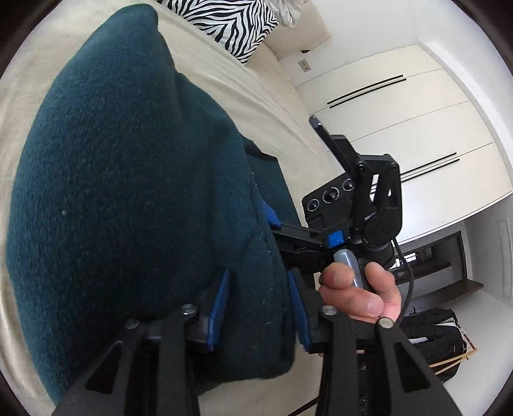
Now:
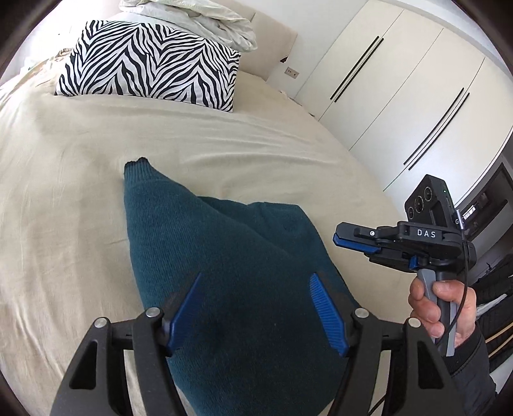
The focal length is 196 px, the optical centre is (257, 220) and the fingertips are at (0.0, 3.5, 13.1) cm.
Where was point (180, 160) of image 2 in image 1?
[194, 70]
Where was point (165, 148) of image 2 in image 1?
[184, 56]
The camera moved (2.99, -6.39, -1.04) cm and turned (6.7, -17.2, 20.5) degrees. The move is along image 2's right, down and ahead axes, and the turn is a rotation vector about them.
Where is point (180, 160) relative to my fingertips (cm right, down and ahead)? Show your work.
In image 1: (194, 70)
Lens distortion: too large to triangulate
Depth: about 26.4 cm
Right of the camera: about -11.3 cm
Down from the camera: about -8.8 cm
From the fingertips = (right, down, depth) - fingertips = (-11.3, -8.8, 26.4) - (0.0, 3.5, 13.1) = (-11.3, -12.3, 13.3) cm
If I closed now, would that point be between the fingertips? no
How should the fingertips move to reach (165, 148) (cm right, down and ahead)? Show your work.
In image 1: (184, 56)
Lens distortion: too large to triangulate
Depth: about 26.6 cm
Right of the camera: about -14.2 cm
Down from the camera: about -11.2 cm
From the fingertips = (right, down, depth) - fingertips = (-14.2, -11.2, 26.6) - (0.0, 3.5, 13.1) = (-14.2, -14.7, 13.5) cm
If I closed now, would that point be between the fingertips? no
